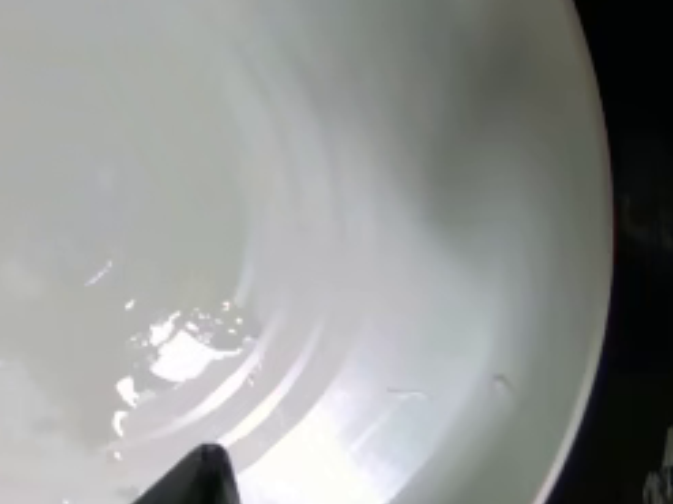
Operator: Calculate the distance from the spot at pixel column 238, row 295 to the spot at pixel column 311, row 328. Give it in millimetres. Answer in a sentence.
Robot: From the spot at pixel column 238, row 295 to the spot at pixel column 311, row 328 it is 13 millimetres.
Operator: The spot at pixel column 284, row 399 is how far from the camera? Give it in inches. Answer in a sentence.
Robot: The distance between the lens and the spot at pixel column 284, row 399 is 6.1 inches.
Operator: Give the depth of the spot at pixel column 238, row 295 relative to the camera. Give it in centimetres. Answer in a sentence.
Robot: The camera sees the spot at pixel column 238, row 295 at a depth of 14.9 centimetres.
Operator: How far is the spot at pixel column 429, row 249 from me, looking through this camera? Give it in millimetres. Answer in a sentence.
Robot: From the viewpoint of this photo, the spot at pixel column 429, row 249 is 141 millimetres away.
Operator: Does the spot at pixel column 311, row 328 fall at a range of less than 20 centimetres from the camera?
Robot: yes
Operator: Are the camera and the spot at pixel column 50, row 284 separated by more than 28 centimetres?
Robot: no
